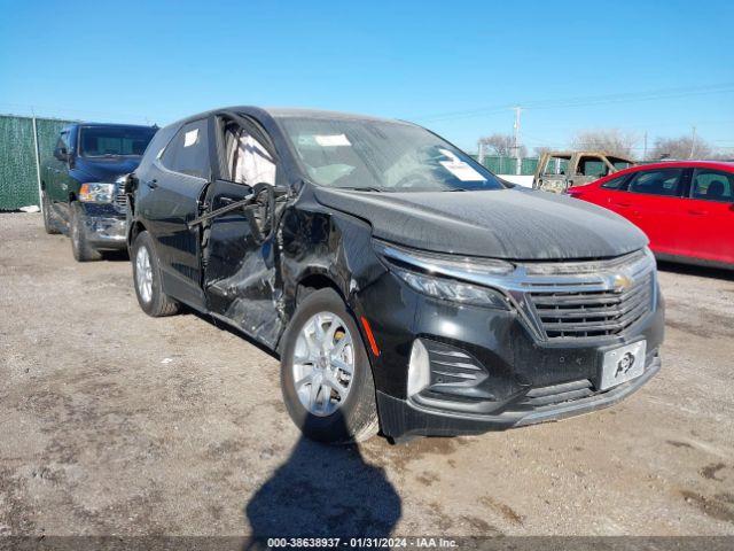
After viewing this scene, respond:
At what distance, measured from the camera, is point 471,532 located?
2.47m

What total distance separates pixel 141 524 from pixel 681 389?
3363 millimetres

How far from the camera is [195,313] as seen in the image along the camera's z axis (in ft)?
18.5

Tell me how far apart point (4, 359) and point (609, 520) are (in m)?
4.01

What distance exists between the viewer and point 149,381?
3984mm

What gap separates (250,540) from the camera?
7.81 ft

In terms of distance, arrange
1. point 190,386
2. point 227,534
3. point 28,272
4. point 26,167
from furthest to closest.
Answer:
point 26,167 → point 28,272 → point 190,386 → point 227,534

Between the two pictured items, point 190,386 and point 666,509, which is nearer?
point 666,509

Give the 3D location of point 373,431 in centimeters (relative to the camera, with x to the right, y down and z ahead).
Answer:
(3, 73, 292)

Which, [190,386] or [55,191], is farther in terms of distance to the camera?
[55,191]

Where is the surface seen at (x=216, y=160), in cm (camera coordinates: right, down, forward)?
(-104, -79, 424)

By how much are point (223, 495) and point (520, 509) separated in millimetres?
1281

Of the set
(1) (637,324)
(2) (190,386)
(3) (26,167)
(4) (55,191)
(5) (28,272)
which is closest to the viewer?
(1) (637,324)

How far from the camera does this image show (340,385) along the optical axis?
2.96 m

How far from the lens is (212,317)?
4.26 m

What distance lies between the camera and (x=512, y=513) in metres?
2.60

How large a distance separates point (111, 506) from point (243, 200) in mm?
1774

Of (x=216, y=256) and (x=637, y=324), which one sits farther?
(x=216, y=256)

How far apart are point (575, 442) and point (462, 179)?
1.73m

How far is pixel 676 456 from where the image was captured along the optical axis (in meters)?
3.14

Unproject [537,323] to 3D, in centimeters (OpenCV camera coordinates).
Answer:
(70, 20, 254)

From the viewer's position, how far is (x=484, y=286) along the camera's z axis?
2535 mm

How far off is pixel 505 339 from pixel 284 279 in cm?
133
